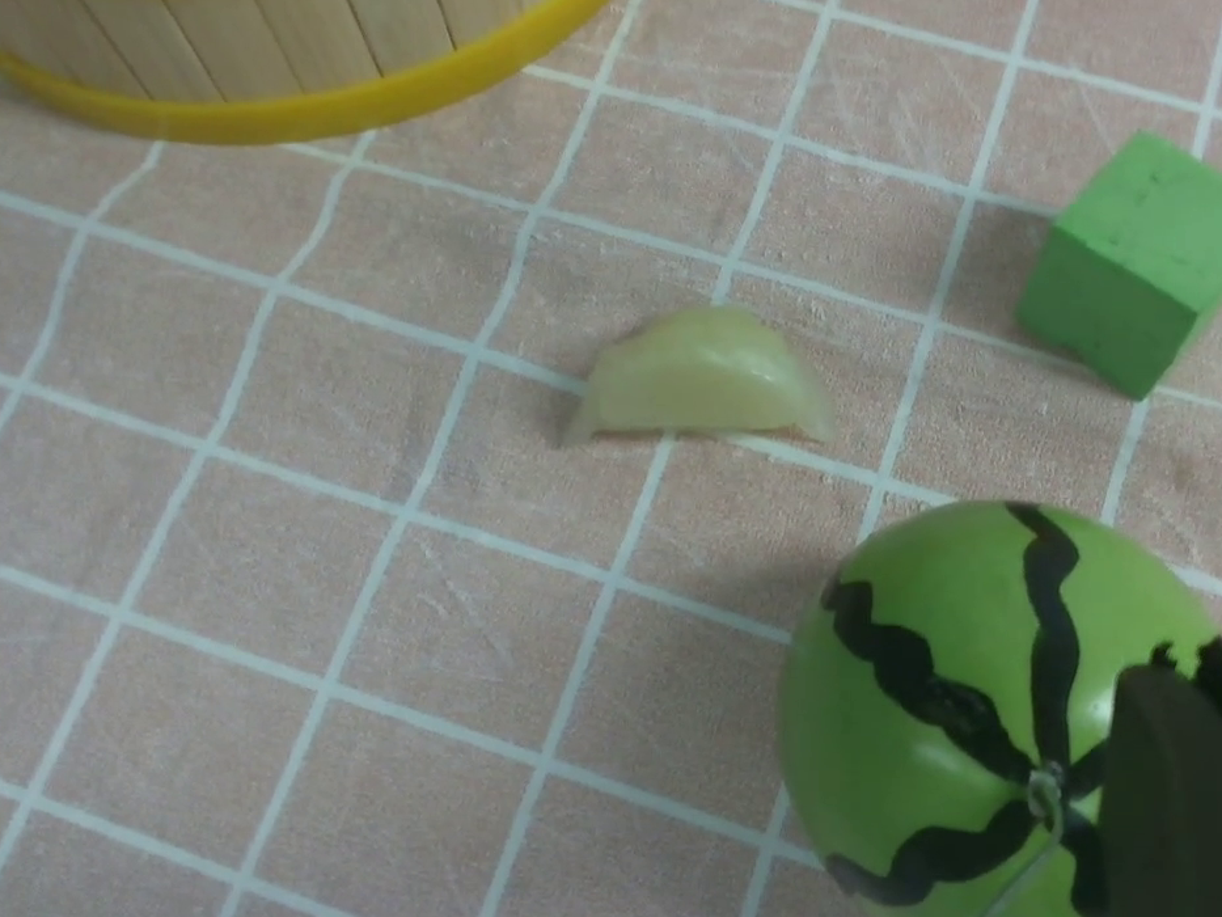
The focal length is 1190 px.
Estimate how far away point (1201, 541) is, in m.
0.257
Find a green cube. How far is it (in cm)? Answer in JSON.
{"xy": [1161, 233], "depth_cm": 24.1}
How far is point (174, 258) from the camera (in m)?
0.283
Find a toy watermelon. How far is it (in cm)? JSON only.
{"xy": [981, 624], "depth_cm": 17.7}
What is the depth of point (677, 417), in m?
0.256
